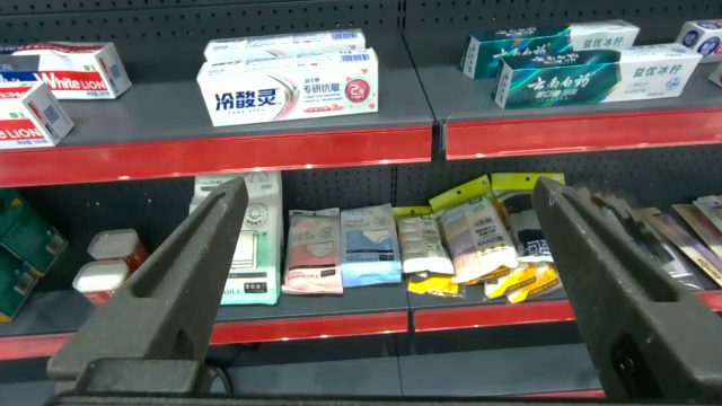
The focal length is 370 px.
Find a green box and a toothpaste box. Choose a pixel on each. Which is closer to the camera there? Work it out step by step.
Green box: at (18, 282), depth ≈ 73.5 cm
Toothpaste box: at (605, 34), depth ≈ 47.2 cm
Comparison: 47.2 < 73.5
Answer: toothpaste box
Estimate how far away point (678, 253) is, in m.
0.784
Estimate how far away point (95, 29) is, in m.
0.599
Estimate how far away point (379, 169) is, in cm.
81.1
